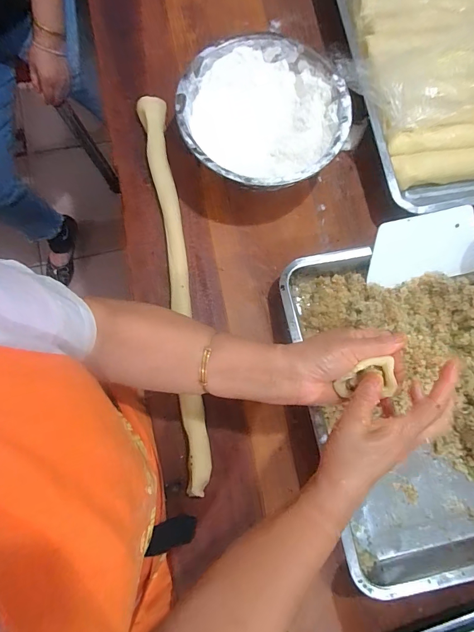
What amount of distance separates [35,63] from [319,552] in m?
0.934

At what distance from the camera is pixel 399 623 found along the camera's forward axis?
42.1 cm

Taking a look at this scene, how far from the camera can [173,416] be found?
1.535ft

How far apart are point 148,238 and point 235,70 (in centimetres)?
26.4

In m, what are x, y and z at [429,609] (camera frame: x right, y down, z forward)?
(0.231, 0.352, 0.437)

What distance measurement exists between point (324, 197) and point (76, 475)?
47.5cm

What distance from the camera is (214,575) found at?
1.066ft

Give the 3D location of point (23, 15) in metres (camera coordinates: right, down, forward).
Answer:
(-0.416, -0.585, 0.710)

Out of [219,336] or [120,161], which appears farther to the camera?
[120,161]

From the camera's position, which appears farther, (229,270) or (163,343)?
(229,270)

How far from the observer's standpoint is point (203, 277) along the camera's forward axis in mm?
511

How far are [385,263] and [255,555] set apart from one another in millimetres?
376

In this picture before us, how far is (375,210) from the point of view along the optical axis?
54.6 cm

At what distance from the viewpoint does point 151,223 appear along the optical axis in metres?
0.526

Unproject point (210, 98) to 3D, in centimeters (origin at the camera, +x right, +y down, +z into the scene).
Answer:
(-3.7, -30.5, 51.2)

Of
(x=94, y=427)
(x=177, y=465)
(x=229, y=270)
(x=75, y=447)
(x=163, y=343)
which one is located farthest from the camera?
(x=229, y=270)

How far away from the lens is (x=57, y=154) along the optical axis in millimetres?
1276

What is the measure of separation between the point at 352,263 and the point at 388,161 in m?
0.154

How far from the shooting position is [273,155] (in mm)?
531

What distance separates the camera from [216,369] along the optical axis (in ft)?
1.189

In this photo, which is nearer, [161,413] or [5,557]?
[5,557]

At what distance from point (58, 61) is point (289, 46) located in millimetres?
511

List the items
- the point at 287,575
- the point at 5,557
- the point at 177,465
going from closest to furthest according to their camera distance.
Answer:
the point at 5,557, the point at 287,575, the point at 177,465
